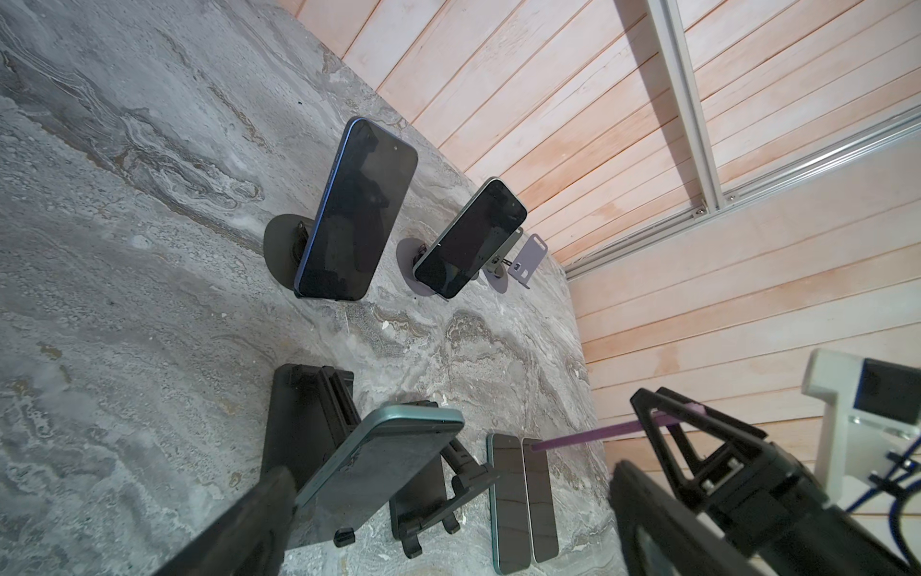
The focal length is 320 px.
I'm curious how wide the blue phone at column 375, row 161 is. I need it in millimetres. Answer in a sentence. The width of the blue phone at column 375, row 161 is 66 millimetres.
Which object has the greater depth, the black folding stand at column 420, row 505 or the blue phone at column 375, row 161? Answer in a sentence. Between the black folding stand at column 420, row 505 and the blue phone at column 375, row 161, the object deeper in the scene is the black folding stand.
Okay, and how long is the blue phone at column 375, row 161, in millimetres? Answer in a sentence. Lengthwise, the blue phone at column 375, row 161 comes in at around 140 millimetres.
